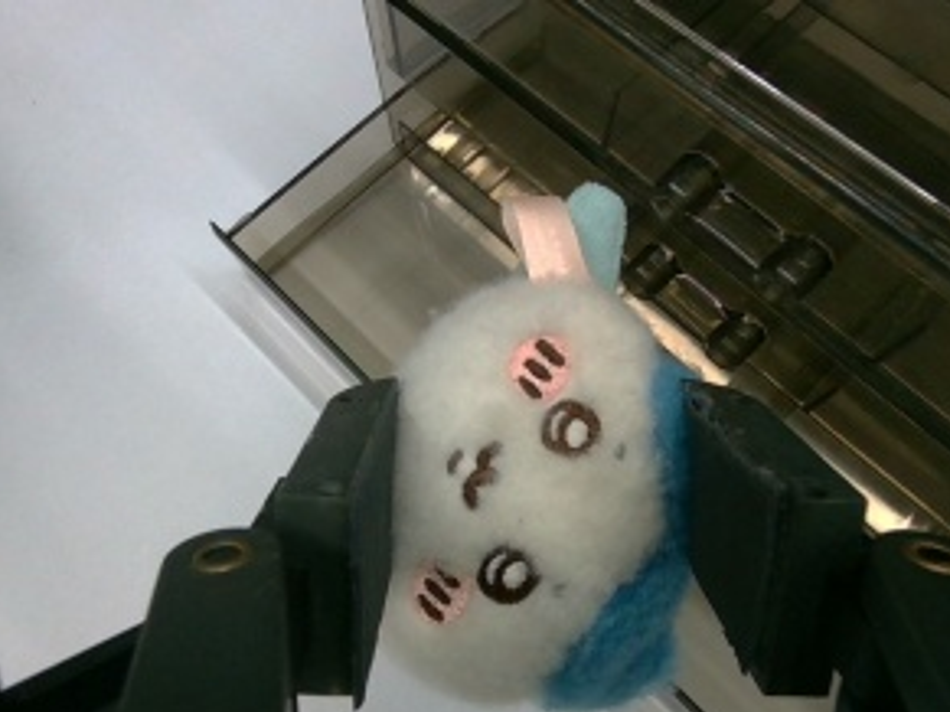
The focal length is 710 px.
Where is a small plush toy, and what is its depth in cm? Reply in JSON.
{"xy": [550, 618], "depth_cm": 8.6}
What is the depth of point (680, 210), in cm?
13.3
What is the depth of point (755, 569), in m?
0.072
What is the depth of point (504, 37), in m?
0.152
